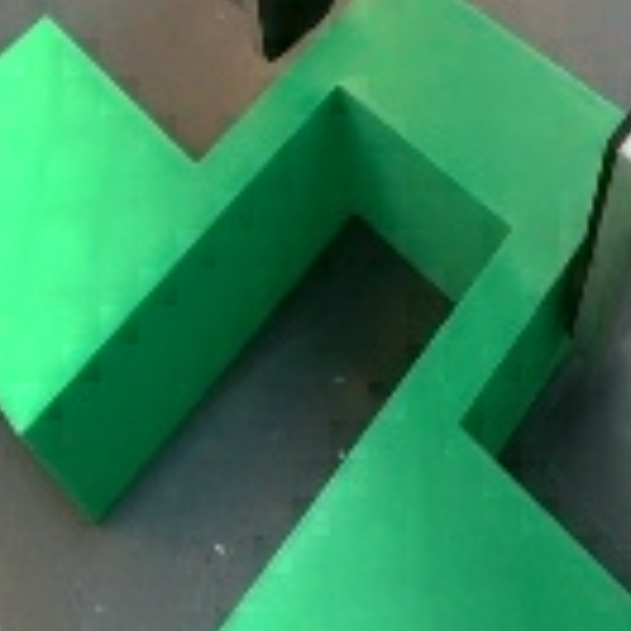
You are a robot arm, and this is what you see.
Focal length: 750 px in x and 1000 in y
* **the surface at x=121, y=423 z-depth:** 13.8 centimeters
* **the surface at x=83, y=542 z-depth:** 14.5 centimeters
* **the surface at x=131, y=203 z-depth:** 13.7 centimeters
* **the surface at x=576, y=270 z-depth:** 12.7 centimeters
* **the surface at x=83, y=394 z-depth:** 12.7 centimeters
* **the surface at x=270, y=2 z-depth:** 17.0 centimeters
